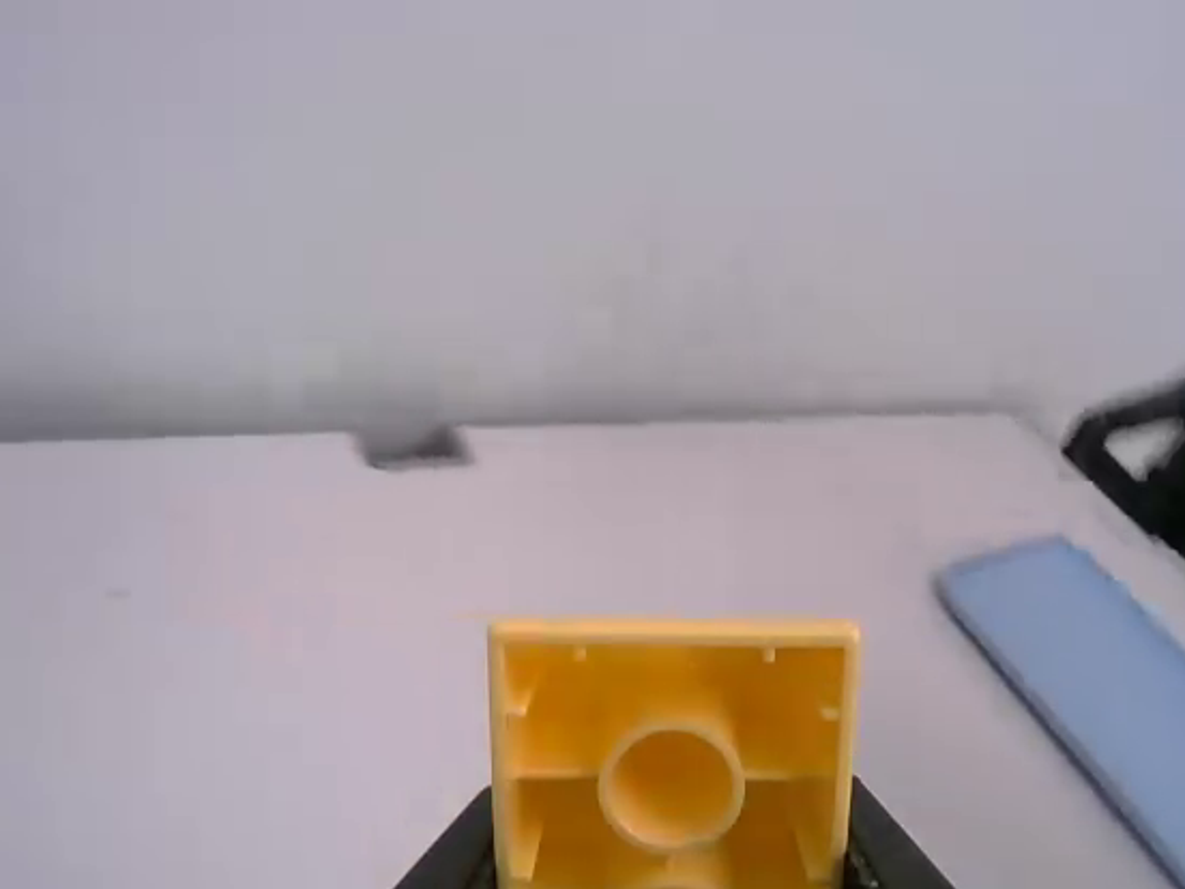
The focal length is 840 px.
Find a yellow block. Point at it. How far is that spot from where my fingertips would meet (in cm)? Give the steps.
Where the fingertips would meet: at (668, 827), depth: about 9.5 cm
Yellow block: at (673, 829), depth: about 7.6 cm
Forward = object depth - fingertip depth = 7.6 - 9.5 = -1.9 cm
Right of the fingertips: about 0.0 cm
Down from the fingertips: about -0.7 cm
Distance = sqrt(forward^2 + right^2 + down^2) = sqrt((-1.9)^2 + 0.0^2 + (-0.7)^2) = 2.0 cm
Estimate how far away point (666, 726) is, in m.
0.07
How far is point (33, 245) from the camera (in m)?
0.33
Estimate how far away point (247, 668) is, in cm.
34.1
